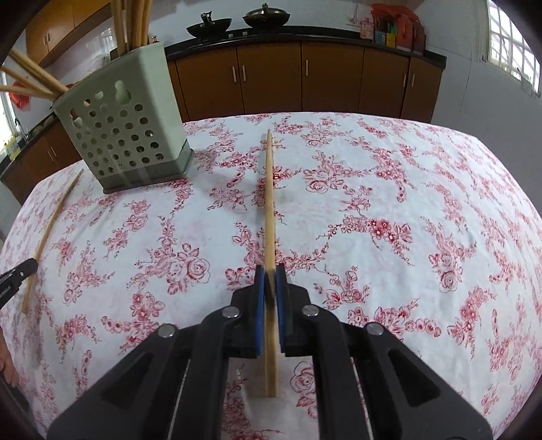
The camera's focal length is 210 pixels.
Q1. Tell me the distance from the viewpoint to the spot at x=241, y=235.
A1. ~15.1 cm.

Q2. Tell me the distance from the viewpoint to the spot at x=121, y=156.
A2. ~17.0 cm.

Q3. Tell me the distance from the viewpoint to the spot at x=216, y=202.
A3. ~17.4 cm.

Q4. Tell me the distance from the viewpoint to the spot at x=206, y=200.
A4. ~17.7 cm.

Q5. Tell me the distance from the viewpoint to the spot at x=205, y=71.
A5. ~96.0 cm.

